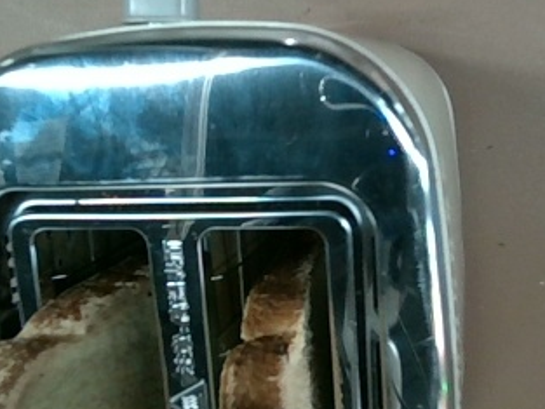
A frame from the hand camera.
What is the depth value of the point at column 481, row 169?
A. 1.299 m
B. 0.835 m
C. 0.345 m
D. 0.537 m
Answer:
C
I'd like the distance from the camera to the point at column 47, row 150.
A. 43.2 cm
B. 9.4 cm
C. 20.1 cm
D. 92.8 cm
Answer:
C
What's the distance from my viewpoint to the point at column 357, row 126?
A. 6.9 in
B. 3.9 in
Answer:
A
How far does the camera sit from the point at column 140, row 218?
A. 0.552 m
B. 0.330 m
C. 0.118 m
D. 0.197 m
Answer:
D
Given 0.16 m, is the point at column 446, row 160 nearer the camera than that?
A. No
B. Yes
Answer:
A
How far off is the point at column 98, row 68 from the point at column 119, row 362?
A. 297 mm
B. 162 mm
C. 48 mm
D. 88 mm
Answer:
D
